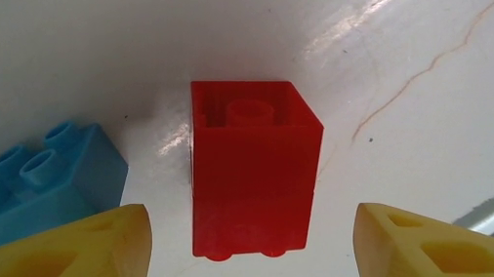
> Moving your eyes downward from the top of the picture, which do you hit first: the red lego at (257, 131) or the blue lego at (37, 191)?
The red lego.
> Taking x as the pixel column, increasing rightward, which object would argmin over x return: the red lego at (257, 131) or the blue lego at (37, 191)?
The blue lego.
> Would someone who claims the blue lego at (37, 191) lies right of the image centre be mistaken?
Yes.
